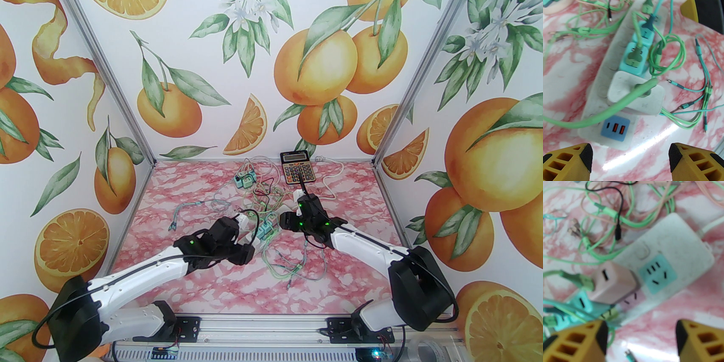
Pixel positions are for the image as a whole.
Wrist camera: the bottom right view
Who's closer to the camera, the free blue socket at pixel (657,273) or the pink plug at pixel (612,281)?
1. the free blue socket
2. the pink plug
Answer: 2
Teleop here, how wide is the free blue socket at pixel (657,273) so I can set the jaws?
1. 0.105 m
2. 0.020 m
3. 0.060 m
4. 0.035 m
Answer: 4
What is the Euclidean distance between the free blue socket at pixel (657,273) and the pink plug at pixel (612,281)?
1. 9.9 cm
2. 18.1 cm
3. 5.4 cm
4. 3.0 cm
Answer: 3
